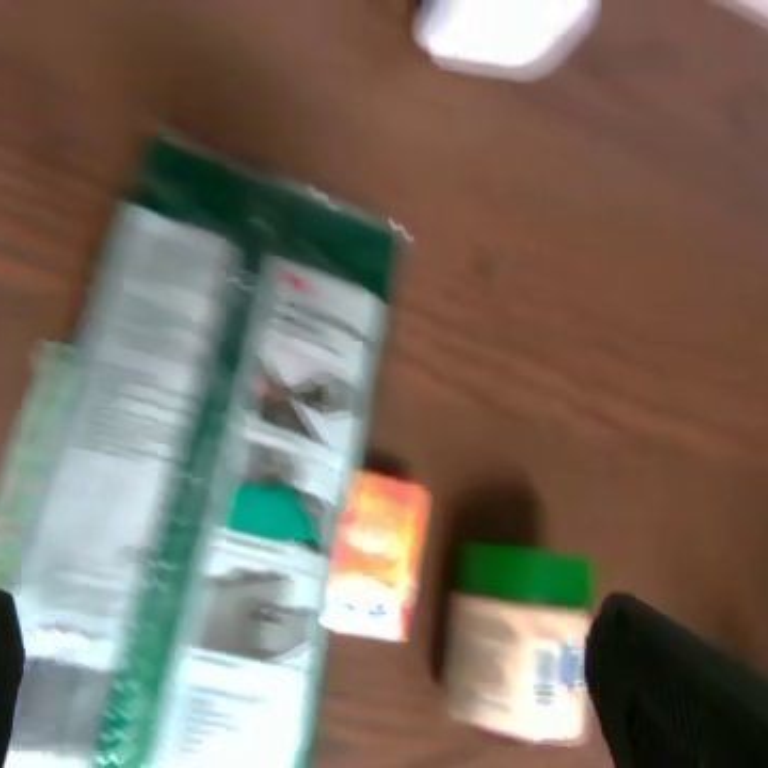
green package pixel: <229, 427>
green lid position in the image: <528, 574>
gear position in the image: can't see any gear
small orange box pixel: <378, 560>
